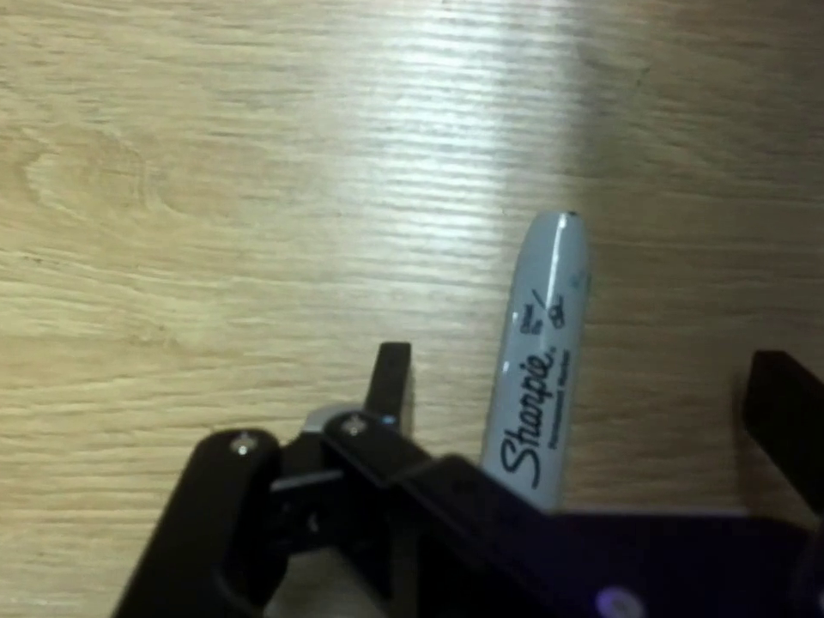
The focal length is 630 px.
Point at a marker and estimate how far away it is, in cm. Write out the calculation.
Pixel: (525, 443)
Endpoints: (499, 353), (577, 363)
Apparent size = √((577 − 499)² + (363 − 353)²) = 79 px
Real size ≈ 2.0 cm
Distance = focal length × real size ÷ apparent size = 630 × 2.0 ÷ 79 = 15.9 cm
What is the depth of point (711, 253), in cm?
17.2
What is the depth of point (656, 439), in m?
0.166
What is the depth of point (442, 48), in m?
0.179
